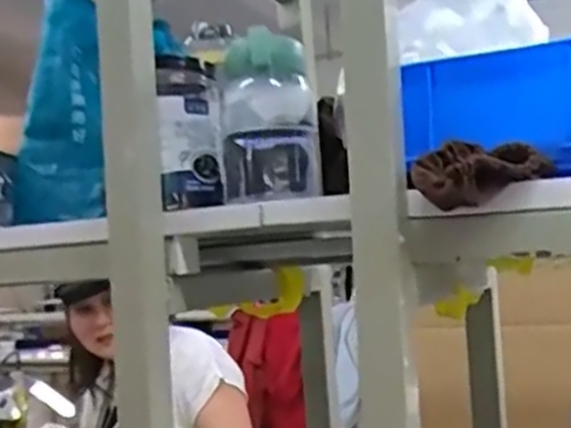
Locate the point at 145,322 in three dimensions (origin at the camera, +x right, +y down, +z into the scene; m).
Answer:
(-0.102, 0.079, 0.543)

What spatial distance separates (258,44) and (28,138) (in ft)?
1.026

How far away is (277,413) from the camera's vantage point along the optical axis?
227.3 cm

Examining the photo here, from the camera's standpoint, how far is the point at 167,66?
0.596 meters

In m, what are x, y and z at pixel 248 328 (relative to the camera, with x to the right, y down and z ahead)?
(-0.112, 0.350, 2.267)

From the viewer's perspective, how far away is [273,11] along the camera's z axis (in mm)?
862

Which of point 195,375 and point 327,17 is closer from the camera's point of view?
point 327,17

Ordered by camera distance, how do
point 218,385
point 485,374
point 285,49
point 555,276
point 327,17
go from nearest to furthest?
point 285,49, point 485,374, point 327,17, point 218,385, point 555,276

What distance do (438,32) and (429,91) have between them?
0.056 m

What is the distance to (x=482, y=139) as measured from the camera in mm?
502

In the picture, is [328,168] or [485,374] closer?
[328,168]

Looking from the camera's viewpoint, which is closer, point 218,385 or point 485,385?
point 485,385

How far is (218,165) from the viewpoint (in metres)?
0.604

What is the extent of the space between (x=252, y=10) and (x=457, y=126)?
41.5cm

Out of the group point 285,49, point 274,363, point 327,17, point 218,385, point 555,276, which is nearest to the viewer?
point 285,49

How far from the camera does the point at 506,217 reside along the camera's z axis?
0.475 metres

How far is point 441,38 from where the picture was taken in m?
0.532

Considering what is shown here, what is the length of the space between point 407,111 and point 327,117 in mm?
103

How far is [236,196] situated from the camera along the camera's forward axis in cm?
56.1

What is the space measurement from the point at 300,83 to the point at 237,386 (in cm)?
105.2

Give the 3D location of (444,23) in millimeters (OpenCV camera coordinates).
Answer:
(118, -141, 549)

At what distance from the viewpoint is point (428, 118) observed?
50.8 centimetres

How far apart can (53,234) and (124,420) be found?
0.548 feet
